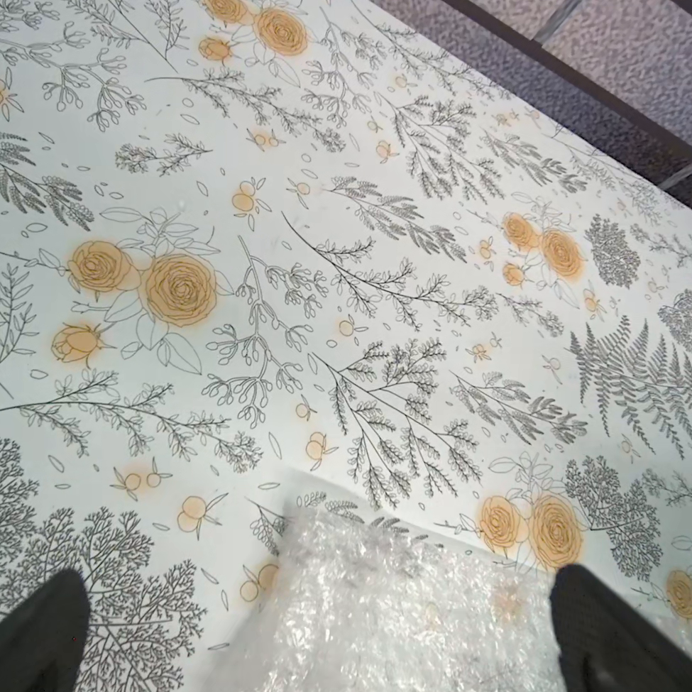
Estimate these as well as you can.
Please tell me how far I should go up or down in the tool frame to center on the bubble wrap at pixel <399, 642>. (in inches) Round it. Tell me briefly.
Go 6 in down.

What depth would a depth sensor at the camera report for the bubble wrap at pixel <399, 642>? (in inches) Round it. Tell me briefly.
I'd say 9 in.

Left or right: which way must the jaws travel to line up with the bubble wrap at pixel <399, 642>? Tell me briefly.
Looks like right.

